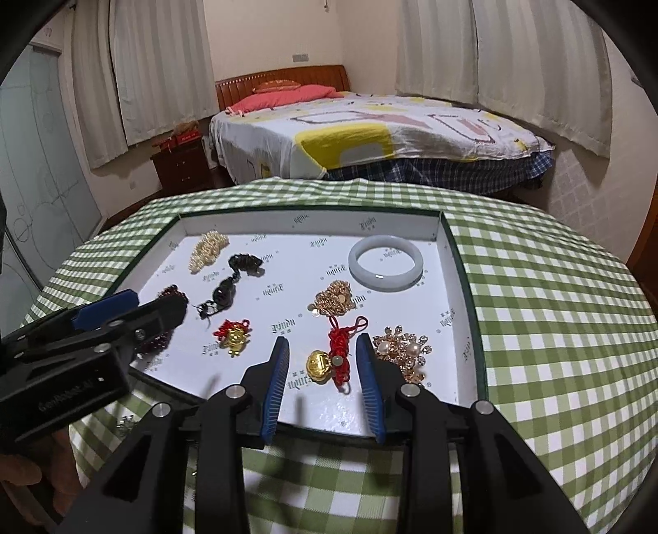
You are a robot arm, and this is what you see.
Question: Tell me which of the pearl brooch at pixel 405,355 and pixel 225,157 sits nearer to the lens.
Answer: The closer one is the pearl brooch at pixel 405,355.

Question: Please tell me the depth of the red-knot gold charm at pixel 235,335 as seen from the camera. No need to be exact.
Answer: Roughly 0.18 m.

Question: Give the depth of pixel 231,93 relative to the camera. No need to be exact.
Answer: I'd say 1.75 m.

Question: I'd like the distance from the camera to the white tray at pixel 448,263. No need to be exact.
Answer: Approximately 0.20 m.

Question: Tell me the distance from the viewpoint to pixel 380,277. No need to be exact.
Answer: It's roughly 0.20 m from the lens.

